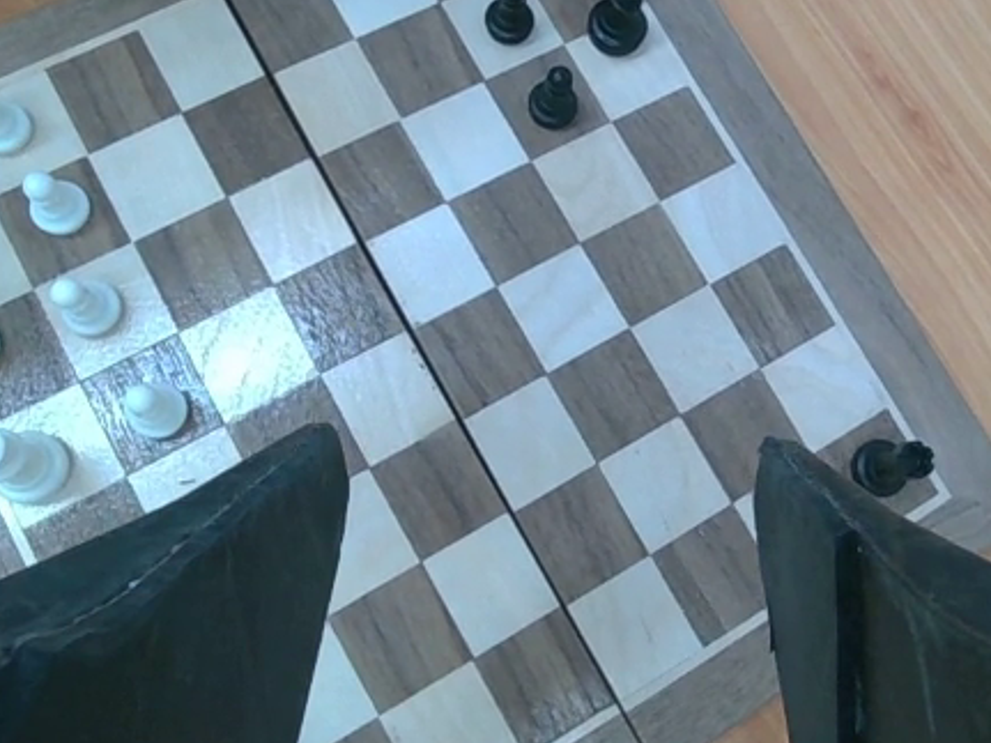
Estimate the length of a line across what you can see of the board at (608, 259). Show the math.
True size ≈ 14.2 cm
Edge pixels: (430, 361), (806, 147)
Size in the image = √((806 - 430)² + (361 - 147)²) = 433 px
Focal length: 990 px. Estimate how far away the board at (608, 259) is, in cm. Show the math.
Depth = focal length × true size / size in the image = 990 × 14.2 / 433 = 32.5 cm
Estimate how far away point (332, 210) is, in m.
0.298
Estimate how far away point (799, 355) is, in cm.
31.0
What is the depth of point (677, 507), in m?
0.294
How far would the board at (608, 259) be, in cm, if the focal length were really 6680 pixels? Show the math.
Depth = focal length × true size / size in the image = 6680 × 14.2 / 433 = 219.1 cm
